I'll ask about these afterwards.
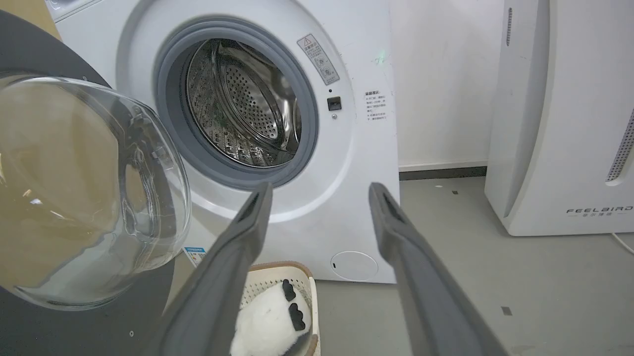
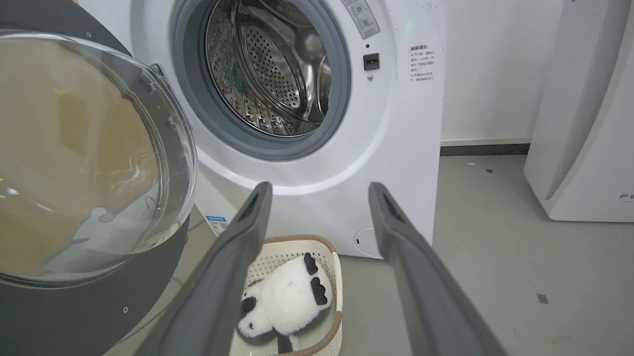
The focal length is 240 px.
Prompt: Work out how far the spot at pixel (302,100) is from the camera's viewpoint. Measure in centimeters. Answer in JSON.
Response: {"estimate_cm": 82.9}

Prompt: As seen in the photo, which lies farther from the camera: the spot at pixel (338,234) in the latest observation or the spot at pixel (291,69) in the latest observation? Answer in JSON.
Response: {"estimate": "spot at pixel (291,69) in the latest observation"}

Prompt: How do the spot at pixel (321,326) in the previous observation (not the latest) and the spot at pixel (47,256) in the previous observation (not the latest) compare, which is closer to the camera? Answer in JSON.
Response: {"estimate": "spot at pixel (47,256) in the previous observation (not the latest)"}

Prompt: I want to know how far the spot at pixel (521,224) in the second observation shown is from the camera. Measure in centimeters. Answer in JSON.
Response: {"estimate_cm": 62.4}

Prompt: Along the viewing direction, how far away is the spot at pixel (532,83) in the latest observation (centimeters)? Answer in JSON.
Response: {"estimate_cm": 70.6}

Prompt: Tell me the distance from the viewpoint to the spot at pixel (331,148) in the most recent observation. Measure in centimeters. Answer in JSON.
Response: {"estimate_cm": 46.7}

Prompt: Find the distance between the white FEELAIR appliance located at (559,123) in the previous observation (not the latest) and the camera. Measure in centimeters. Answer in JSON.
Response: {"estimate_cm": 47.4}

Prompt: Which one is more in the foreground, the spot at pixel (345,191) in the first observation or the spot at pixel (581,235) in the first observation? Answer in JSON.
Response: {"estimate": "spot at pixel (345,191) in the first observation"}

